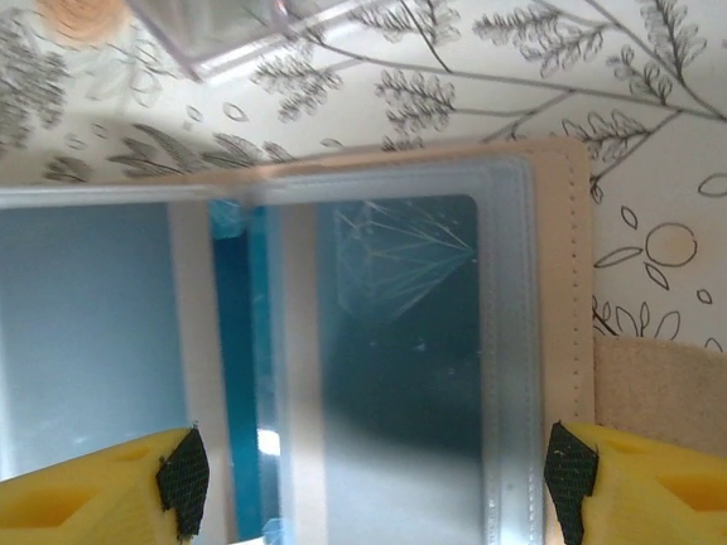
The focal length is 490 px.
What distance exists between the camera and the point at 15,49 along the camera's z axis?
15.6 cm

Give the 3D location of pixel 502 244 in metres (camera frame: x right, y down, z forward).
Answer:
(0.030, -0.006, 0.106)

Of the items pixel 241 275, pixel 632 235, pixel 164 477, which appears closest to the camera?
pixel 164 477

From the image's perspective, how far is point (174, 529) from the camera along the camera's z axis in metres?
0.082

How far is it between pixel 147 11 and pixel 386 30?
0.073 metres

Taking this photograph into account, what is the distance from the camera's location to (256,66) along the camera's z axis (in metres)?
0.126

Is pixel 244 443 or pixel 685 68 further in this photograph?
pixel 244 443

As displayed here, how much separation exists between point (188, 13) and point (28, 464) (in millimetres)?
119

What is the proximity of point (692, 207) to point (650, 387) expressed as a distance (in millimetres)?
37

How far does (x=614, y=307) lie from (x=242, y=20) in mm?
113

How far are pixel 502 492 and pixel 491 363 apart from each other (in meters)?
0.030

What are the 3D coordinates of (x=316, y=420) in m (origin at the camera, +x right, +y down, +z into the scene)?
(-0.011, 0.035, 0.118)

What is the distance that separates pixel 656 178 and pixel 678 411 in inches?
1.86

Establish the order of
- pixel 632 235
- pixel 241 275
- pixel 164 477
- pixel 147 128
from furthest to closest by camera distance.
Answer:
pixel 147 128, pixel 241 275, pixel 632 235, pixel 164 477

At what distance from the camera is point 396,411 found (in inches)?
4.41

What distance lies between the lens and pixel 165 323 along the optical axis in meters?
0.117

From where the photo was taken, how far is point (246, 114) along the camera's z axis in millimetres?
128

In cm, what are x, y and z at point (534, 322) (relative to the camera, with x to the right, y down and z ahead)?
(3.7, 1.1, 10.6)

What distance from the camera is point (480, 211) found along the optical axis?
106 millimetres

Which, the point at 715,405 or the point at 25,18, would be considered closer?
the point at 715,405

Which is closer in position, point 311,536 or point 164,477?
point 164,477

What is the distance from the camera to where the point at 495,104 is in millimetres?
106

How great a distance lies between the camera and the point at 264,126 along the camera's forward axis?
0.127m
